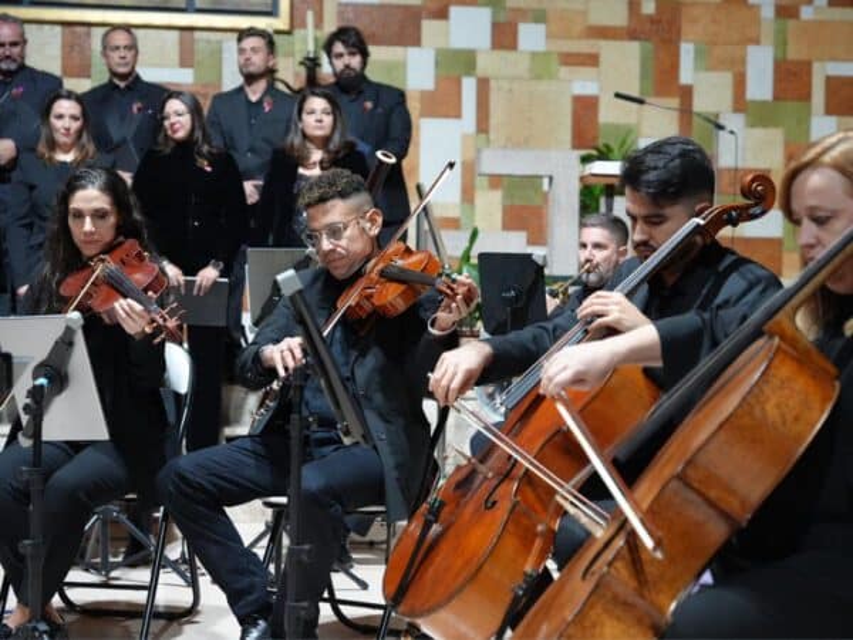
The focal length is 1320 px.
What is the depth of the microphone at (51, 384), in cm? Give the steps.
Opposite edges: (69, 313), (34, 440)
Actual size parallel to the image plane ≈ 28.2 cm
Apparent size = √((69 − 34)² + (440 − 313)²) = 132 px
Distance = focal length × actual size ÷ apparent size = 1320 × 28.2 ÷ 132 = 282.0 cm
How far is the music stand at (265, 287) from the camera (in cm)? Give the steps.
Opposite edges: (261, 247), (261, 321)
Actual size parallel to the image plane ≈ 21.9 cm
Apparent size = 321 − 247 = 74 px
Distance = focal length × actual size ÷ apparent size = 1320 × 21.9 ÷ 74 = 390.6 cm
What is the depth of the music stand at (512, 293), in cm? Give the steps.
Opposite edges: (503, 252), (503, 334)
Actual size parallel to the image plane ≈ 23.0 cm
Apparent size = 334 − 252 = 82 px
Distance = focal length × actual size ÷ apparent size = 1320 × 23.0 ÷ 82 = 370.2 cm
